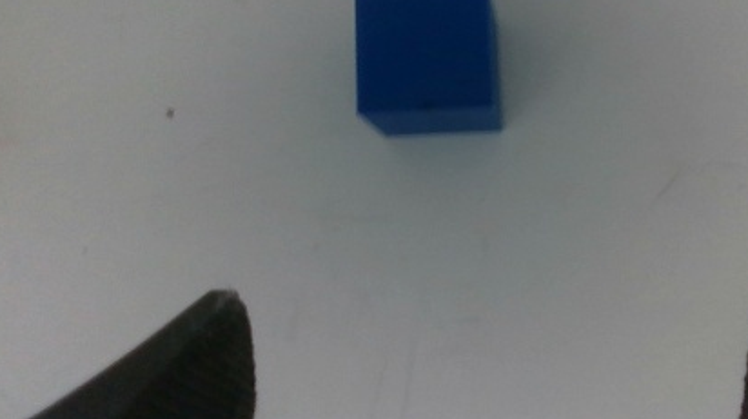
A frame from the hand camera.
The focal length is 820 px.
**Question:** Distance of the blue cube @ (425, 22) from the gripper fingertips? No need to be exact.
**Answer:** 20cm

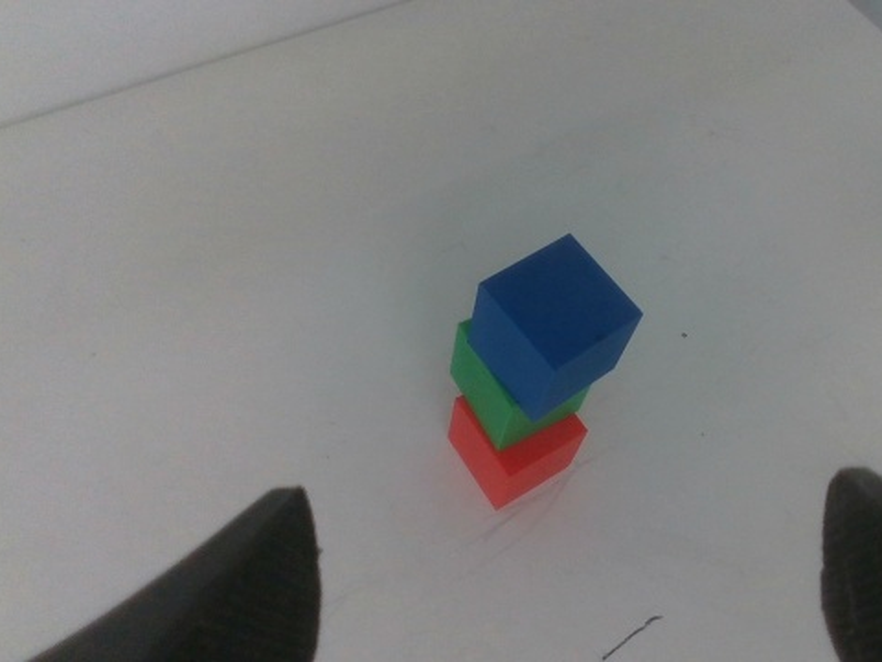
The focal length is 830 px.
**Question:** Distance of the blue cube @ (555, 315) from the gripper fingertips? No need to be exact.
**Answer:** 23cm

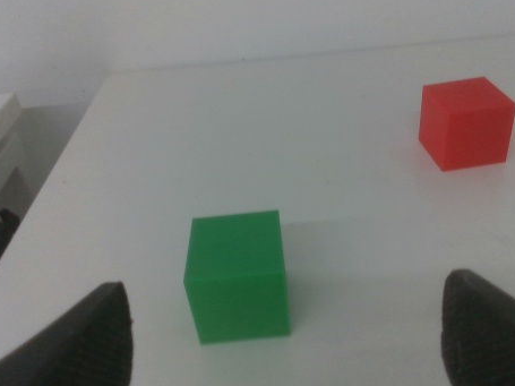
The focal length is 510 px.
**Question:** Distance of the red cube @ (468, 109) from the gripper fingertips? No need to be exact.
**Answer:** 30cm

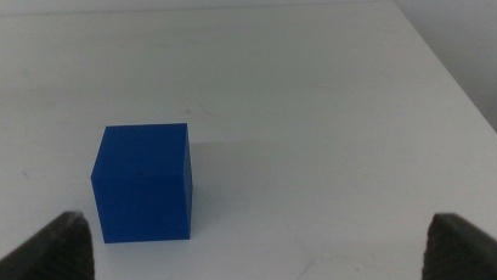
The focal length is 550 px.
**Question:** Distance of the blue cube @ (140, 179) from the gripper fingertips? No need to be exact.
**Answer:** 18cm

